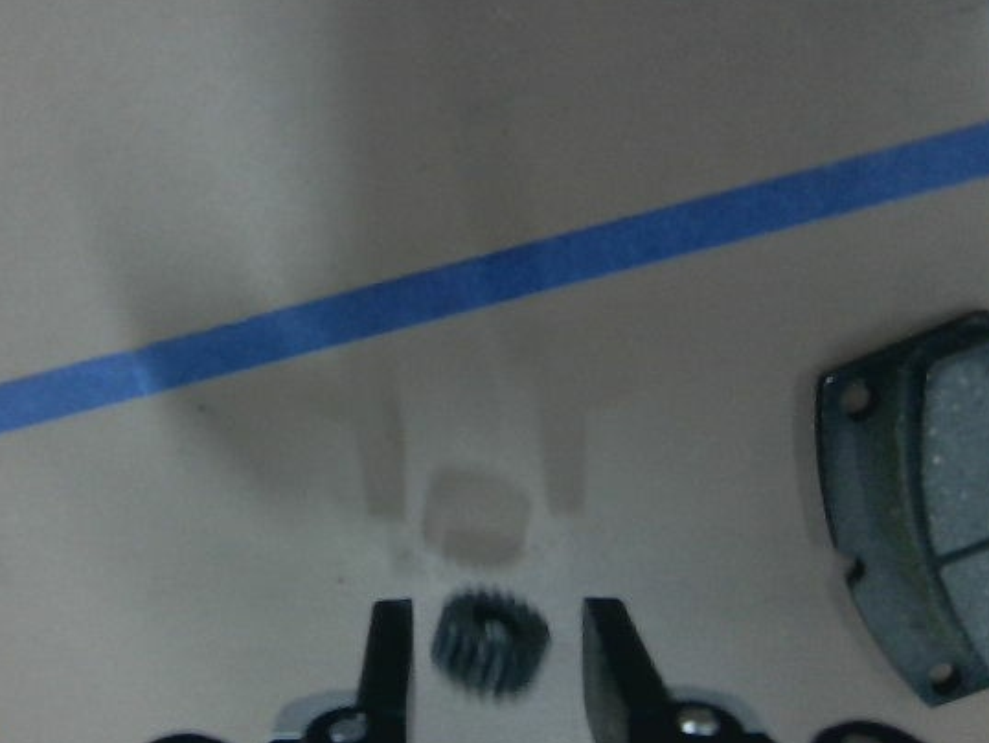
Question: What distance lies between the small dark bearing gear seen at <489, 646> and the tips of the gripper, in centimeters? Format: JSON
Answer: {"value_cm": 1.1}

